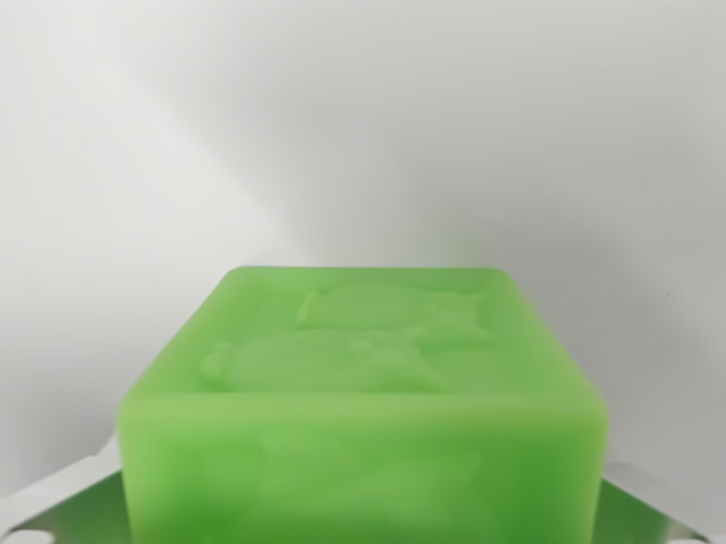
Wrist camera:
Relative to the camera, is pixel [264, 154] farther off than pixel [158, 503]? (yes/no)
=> yes
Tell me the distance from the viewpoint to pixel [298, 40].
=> 0.101 m
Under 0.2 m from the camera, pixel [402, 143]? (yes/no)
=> yes
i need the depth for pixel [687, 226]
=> 0.110 m
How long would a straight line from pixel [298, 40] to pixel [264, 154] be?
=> 0.021 m
